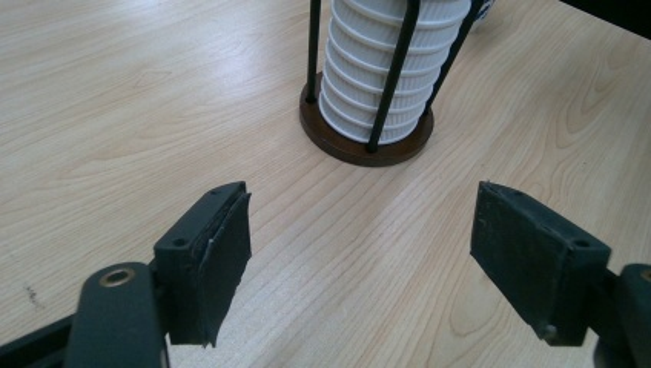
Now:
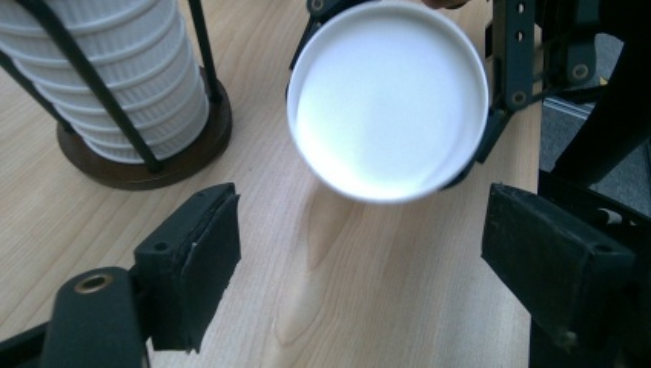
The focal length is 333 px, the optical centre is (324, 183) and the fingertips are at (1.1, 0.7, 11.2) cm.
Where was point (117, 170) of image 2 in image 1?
[341, 141]
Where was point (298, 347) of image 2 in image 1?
[469, 341]
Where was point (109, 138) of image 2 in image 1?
[353, 112]
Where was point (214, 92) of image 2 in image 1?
[427, 106]
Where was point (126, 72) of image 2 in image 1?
[418, 64]
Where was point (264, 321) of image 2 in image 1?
[441, 306]
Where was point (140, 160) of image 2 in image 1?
[361, 139]
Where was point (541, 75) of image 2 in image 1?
out of view
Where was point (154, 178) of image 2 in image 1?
[365, 156]
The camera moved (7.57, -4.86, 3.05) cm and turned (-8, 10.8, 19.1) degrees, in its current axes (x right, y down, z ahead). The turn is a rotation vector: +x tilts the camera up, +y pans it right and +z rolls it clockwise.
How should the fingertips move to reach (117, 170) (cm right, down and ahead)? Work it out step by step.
Match in image 1: (341, 141)
Lens distortion: small
Without the rotation = (341, 141) rotated by (8, -10.8, -19.1) degrees = (255, 100)
Parallax in x = 255 − 117 = 138 px
Pixels from centre = 255 − 324 = -69 px
Depth = (focal length × move right − pixels from centre × move ahead) ÷ parallax = (333 × 7.57 − (-69) × 3.05) ÷ 138 = (2520.81 − (-210.45)) ÷ 138 = 2731.26 ÷ 138 = 19.8 cm
Right of the camera = (x − centre x) × depth ÷ focal length = (117 − 324) × 19.8 ÷ 333 = -12.3 cm
Down from the camera = (y − centre y) × depth ÷ focal length = (170 − 183) × 19.8 ÷ 333 = -0.8 cm
From the fingertips = (right, down, depth) − fingertips = (-12.3, -0.8, 19.8) − (1.1, 0.7, 11.2) = (-13.4, -1.5, 8.6) cm
If I closed now, would that point be between the fingertips? no
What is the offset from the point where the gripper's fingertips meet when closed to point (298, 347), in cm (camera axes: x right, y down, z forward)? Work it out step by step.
Match in image 1: (469, 341)
Lens distortion: small
Without the rotation = (469, 341) rotated by (8, -10.8, -19.1) degrees = (427, 240)
Parallax in x = 427 − 298 = 129 px
Pixels from centre = 427 − 324 = 103 px
Depth = (focal length × move right − pixels from centre × move ahead) ÷ parallax = (333 × 7.57 − 103 × 3.05) ÷ 129 = (2520.81 − 314.15) ÷ 129 = 2206.66 ÷ 129 = 17.1 cm
Right of the camera = (x − centre x) × depth ÷ focal length = (298 − 324) × 17.1 ÷ 333 = -1.3 cm
Down from the camera = (y − centre y) × depth ÷ focal length = (347 − 183) × 17.1 ÷ 333 = 8.4 cm
From the fingertips = (right, down, depth) − fingertips = (-1.3, 8.4, 17.1) − (1.1, 0.7, 11.2) = (-2.4, 7.7, 5.9) cm
If I closed now, would that point be between the fingertips? no
